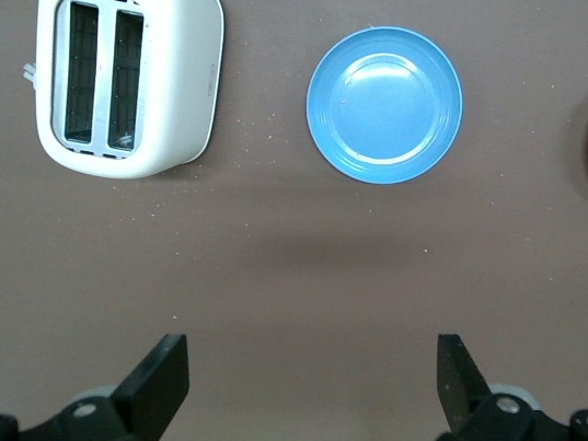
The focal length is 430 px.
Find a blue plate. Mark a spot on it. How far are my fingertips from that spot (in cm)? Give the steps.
Where the fingertips would meet: pixel (314, 343), depth: about 16.4 cm
Blue plate: pixel (384, 90), depth: about 55.2 cm
Forward = object depth - fingertip depth = 55.2 - 16.4 = 38.8 cm
Right of the fingertips: about 6.7 cm
Down from the fingertips: about -18.3 cm
Distance = sqrt(forward^2 + right^2 + down^2) = sqrt(38.8^2 + 6.7^2 + (-18.3)^2) = 43.4 cm
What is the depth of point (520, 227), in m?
0.601
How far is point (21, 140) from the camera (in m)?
0.565
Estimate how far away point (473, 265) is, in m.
0.613
